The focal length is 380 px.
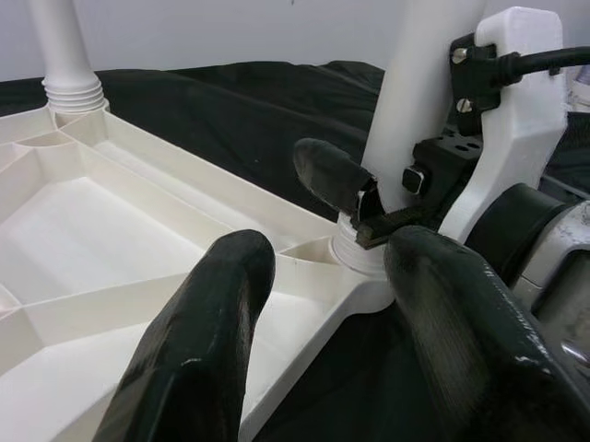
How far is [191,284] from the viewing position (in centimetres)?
7.1

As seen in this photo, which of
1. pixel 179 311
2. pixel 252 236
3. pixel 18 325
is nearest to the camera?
pixel 179 311

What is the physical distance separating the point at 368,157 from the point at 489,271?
13.4 centimetres

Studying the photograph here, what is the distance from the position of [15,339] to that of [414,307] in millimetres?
198

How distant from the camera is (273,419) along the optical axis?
0.612 feet

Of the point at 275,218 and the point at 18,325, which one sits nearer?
the point at 18,325

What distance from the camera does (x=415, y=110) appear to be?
0.562 ft

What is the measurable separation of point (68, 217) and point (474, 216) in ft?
0.889

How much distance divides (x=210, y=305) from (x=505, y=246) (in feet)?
0.371

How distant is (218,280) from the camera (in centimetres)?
7.0

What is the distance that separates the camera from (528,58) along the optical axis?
0.118 meters

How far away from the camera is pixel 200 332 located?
5.9 cm

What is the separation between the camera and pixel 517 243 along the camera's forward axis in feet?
0.429

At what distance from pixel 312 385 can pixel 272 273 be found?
13.2cm

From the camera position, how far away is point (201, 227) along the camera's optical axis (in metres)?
0.259

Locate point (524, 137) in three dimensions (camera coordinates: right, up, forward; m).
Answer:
(0.081, 0.029, 0.132)

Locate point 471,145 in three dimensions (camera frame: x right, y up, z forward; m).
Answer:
(0.073, 0.031, 0.156)

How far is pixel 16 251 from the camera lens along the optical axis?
0.243 metres

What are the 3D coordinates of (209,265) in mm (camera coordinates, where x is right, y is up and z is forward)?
(-18, -9, 76)

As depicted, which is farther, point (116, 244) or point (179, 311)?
point (116, 244)

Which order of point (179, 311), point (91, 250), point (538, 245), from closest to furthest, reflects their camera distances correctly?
point (179, 311) → point (538, 245) → point (91, 250)

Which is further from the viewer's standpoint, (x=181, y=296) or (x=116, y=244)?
(x=116, y=244)

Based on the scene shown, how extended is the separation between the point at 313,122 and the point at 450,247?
43.5cm
